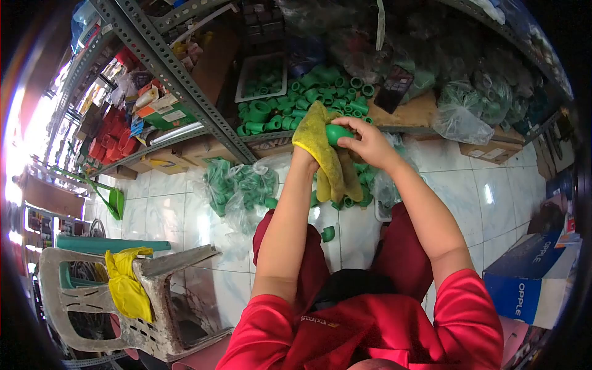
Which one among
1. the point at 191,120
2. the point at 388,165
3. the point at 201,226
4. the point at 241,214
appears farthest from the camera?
the point at 201,226

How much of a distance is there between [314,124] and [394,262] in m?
0.348

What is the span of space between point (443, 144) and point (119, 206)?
228.1 cm

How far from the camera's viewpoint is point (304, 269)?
400 millimetres

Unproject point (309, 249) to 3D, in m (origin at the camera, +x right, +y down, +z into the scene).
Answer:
(0.024, 0.140, 0.428)

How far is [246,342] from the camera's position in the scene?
17.8 centimetres

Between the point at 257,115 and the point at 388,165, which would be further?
the point at 257,115

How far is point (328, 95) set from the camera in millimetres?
570

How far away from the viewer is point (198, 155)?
2.649ft

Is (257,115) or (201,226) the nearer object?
(257,115)

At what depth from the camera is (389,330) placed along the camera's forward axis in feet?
0.602

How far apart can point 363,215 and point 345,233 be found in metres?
0.108

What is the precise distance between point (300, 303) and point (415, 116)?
0.708 metres

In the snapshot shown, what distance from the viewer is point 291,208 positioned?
338mm

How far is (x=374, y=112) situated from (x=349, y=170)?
0.277m

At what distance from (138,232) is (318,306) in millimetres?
1301

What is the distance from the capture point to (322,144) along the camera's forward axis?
330 mm

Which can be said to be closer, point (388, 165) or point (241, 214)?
point (388, 165)

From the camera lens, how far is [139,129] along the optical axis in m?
0.524

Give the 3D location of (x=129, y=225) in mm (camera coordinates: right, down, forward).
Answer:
(-1298, 274, 994)

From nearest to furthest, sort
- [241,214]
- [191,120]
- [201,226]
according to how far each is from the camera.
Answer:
[191,120] → [241,214] → [201,226]

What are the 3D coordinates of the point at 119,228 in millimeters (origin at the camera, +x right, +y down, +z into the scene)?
(-1440, 312, 981)

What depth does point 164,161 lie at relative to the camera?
2.643 feet
